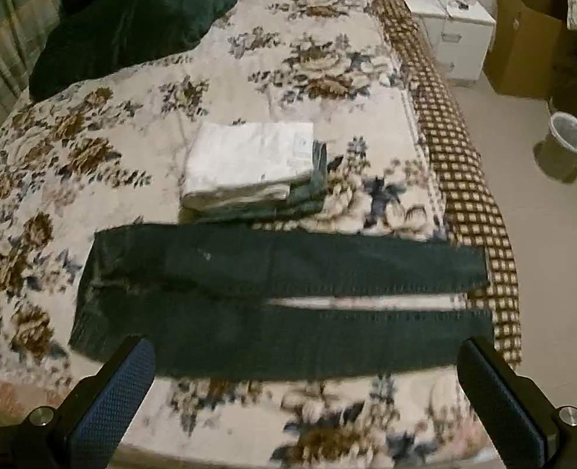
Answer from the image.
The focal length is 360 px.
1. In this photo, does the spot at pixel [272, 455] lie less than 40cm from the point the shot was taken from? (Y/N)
N
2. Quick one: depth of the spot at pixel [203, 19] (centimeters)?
From where the picture was taken, the spot at pixel [203, 19] is about 121.8cm away.
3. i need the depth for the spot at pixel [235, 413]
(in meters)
Along the camera's viewing axis, the spot at pixel [235, 413] is 0.612m out.
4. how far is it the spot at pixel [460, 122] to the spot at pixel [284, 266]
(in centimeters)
The spot at pixel [460, 122] and the spot at pixel [284, 266] are 64.8cm apart.
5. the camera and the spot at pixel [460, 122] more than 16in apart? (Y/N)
Y
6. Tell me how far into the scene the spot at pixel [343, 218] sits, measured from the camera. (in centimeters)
The spot at pixel [343, 218] appears at a camera distance of 76.5cm.
